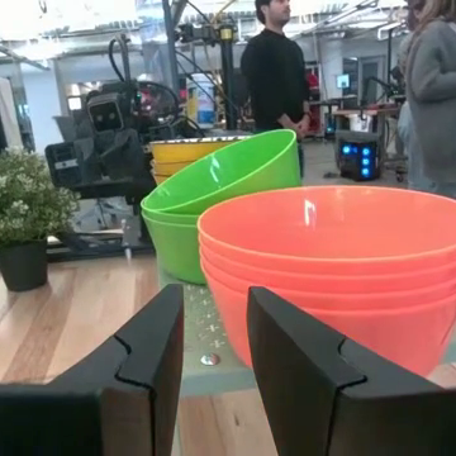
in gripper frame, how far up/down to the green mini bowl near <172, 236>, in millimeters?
It's 42 millimeters down in the gripper's frame.
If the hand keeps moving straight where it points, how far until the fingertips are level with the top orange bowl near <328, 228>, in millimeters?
126 millimeters along the approach axis.
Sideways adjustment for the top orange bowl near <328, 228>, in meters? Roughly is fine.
About 0.08 meters to the right, I think.
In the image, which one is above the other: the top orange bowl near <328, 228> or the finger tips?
In the image, the top orange bowl near <328, 228> is above the finger tips.
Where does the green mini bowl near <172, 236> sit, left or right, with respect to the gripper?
Left!
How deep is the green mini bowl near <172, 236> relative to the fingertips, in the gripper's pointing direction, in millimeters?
159 millimeters more.
